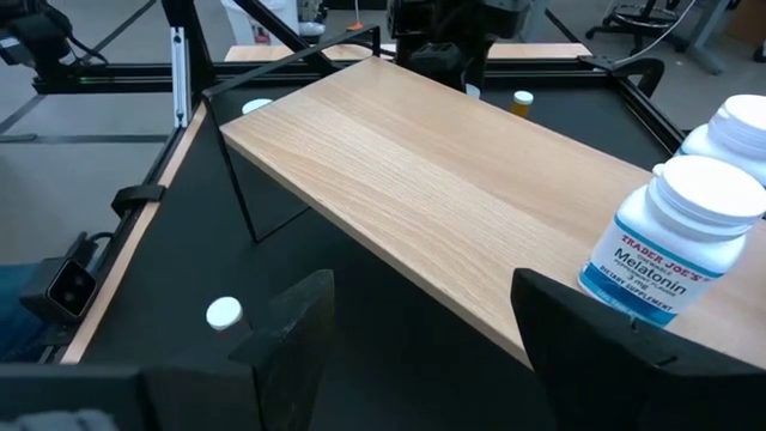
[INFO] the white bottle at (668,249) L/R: Right.
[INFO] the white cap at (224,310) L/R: Left.
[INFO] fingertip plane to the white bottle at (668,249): 0.06 m.
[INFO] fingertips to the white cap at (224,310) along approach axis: 0.16 m.
